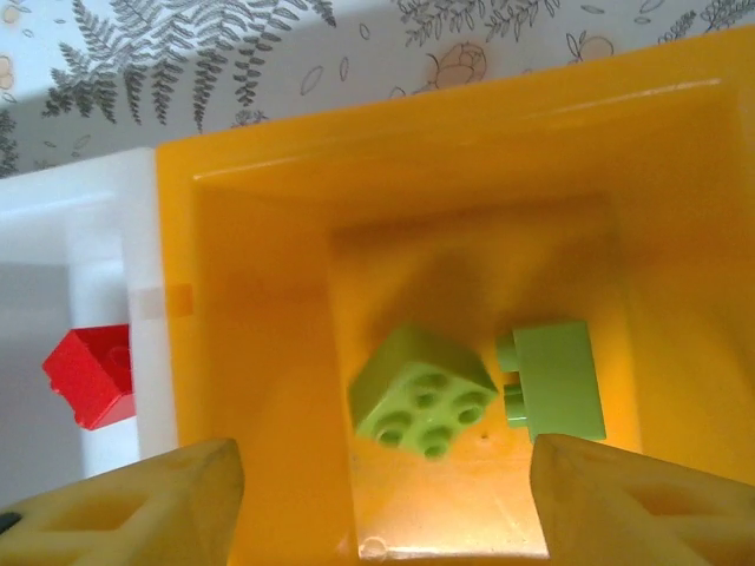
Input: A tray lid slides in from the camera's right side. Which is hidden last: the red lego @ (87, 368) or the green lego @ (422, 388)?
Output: the red lego
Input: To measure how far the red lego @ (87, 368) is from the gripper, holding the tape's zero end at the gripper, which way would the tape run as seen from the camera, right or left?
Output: left
